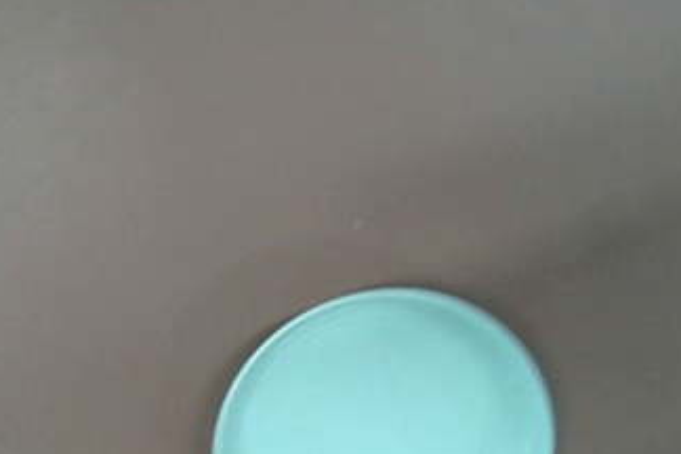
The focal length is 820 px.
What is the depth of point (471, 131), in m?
0.45
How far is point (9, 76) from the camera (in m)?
0.44
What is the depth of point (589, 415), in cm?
49.1
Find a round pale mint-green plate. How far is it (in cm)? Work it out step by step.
Location: (383, 436)
Opposite edges: (213, 448), (553, 448)
Apparent size = 553 − 213 = 340 px
Actual size ≈ 19.9 cm
Depth = focal length × actual size / apparent size = 820 × 19.9 / 340 = 48.0 cm
